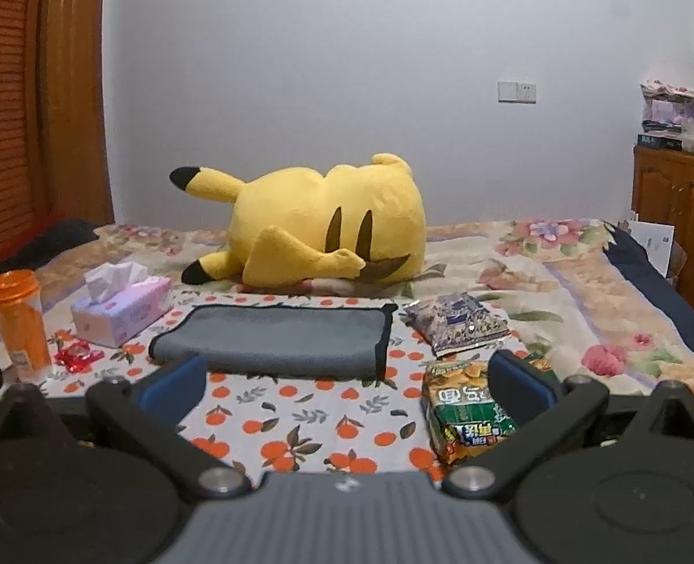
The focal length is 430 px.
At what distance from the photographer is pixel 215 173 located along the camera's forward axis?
2.682 feet

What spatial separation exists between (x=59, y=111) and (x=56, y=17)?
462 mm

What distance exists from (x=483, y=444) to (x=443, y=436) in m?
0.036

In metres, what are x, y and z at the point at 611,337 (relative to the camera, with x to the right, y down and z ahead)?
(0.404, 0.092, 0.561)

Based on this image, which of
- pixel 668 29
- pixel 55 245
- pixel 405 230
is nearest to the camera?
pixel 405 230

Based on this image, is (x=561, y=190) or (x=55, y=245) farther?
(x=561, y=190)

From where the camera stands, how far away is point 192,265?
0.857 meters

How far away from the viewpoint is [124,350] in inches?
21.23

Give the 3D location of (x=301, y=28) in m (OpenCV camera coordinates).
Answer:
(-0.198, -1.089, 1.608)

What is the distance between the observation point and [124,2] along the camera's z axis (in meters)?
1.620

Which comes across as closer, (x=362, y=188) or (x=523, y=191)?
(x=362, y=188)

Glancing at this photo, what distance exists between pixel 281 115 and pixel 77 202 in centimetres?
105.4

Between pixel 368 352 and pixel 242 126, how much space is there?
1598 mm

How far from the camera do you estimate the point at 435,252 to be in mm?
959

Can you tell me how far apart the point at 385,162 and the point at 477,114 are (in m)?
1.059

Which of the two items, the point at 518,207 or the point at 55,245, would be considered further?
the point at 518,207

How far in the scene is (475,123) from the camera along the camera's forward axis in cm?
166.5

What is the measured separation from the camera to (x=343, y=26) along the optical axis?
1.586 metres

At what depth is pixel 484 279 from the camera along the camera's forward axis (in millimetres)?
811

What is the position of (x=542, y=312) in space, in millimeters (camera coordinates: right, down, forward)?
(318, 52, 647)

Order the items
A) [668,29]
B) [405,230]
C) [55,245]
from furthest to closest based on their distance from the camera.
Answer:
[668,29] → [55,245] → [405,230]

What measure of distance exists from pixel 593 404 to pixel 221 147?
6.488ft

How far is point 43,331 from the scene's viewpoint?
1.491 feet
